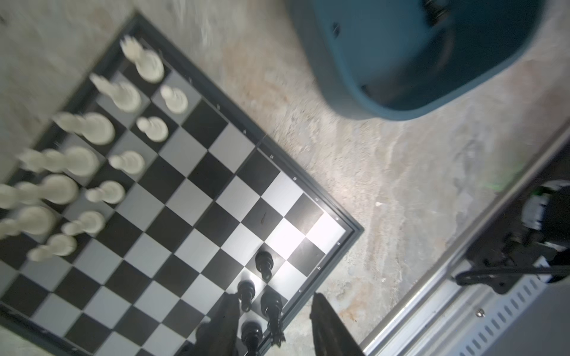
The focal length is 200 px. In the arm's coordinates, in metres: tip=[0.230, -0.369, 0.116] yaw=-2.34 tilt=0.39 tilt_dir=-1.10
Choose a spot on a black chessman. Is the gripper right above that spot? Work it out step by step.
Black chessman: pixel (264, 260)
Spot straight below the gripper: (260, 240)
Error right in the picture ≈ 0.004 m
Error up in the picture ≈ -0.017 m
Picture right, in the arm's axes = (cos(yaw), sin(yaw)) = (cos(-2.34), sin(-2.34)) = (-0.696, -0.718)
Picture up, in the arm's axes = (-sin(yaw), cos(yaw)) = (0.718, -0.696)
Move = error right × picture right + error up × picture up = 0.004 × (-0.696, -0.718) + (-0.017) × (0.718, -0.696) = (-0.015, 0.009) m
Goal = tip + move = (0.230, -0.369) + (-0.015, 0.009) = (0.215, -0.360) m
Length of the move = √((-0.015)² + 0.009²) = 0.017 m
Lined up (within 0.02 m)? 0.017 < 0.02, so yes
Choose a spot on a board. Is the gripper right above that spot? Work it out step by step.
Board: pixel (220, 200)
Spot straight below the gripper: (260, 240)
Error right in the picture ≈ -0.034 m
Error up in the picture ≈ 0.034 m
Picture right, in the arm's axes = (cos(yaw), sin(yaw)) = (cos(-2.34), sin(-2.34)) = (-0.696, -0.718)
Picture up, in the arm's axes = (-sin(yaw), cos(yaw)) = (0.718, -0.696)
Move = error right × picture right + error up × picture up = -0.034 × (-0.696, -0.718) + 0.034 × (0.718, -0.696) = (0.048, 0.001) m
Goal = tip + move = (0.230, -0.369) + (0.048, 0.001) = (0.278, -0.368) m
Length of the move = √(0.048² + 0.001²) = 0.048 m
Lined up (within 0.02 m)? 0.048 ≥ 0.02, so no
